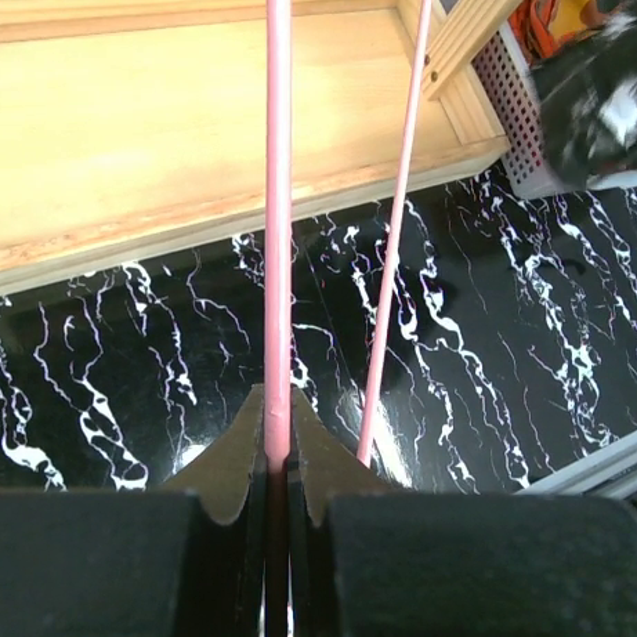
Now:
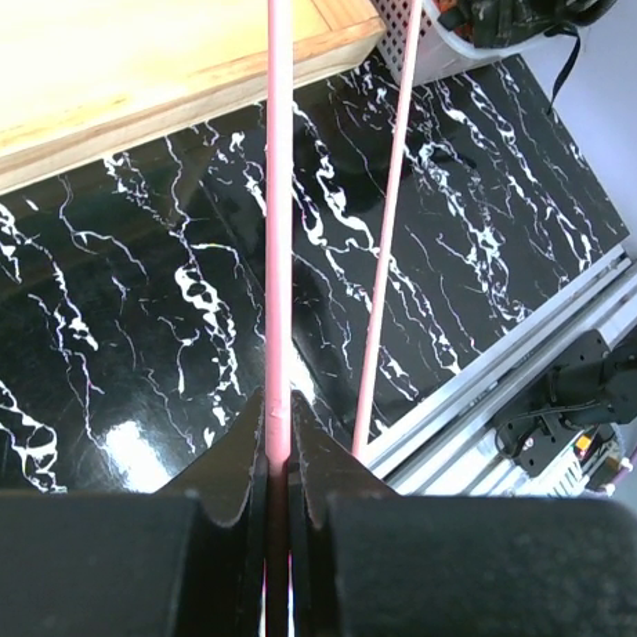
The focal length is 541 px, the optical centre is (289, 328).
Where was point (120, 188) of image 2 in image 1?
[242, 265]
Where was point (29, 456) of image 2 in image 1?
[123, 486]
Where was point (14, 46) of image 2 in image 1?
[179, 135]
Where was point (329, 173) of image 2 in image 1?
[432, 273]
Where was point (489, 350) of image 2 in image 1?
[564, 470]
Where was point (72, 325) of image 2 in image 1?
[179, 379]
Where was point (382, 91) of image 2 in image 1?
[498, 200]
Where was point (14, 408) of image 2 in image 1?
[119, 442]
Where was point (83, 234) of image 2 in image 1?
[203, 301]
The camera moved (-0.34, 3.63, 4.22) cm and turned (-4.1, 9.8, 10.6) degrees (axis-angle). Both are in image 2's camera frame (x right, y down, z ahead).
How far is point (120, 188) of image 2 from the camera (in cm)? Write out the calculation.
In image 1: (242, 265)
Lens distortion: small
Without the rotation = (242, 265) rotated by (4.1, -9.8, -10.6) degrees = (131, 242)
Shift in y = 242 - 188 = 54 px
Pixels from centre = 242 - 328 = -86 px
Depth = (focal length * move down - pixels from centre * move ahead) / shift = (541 * 3.63 - (-86) * 4.22) / 54 = (1963.83 - (-362.92)) / 54 = 2326.75 / 54 = 43.1 cm
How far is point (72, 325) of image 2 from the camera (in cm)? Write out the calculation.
In image 1: (179, 379)
Lens distortion: small
Without the rotation = (179, 379) rotated by (4.1, -9.8, -10.6) degrees = (88, 371)
Shift in y = 371 - 325 = 46 px
Pixels from centre = 371 - 328 = 43 px
Depth = (focal length * move down - pixels from centre * move ahead) / shift = (541 * 3.63 - 43 * 4.22) / 46 = (1963.83 - 181.46) / 46 = 1782.37 / 46 = 38.7 cm
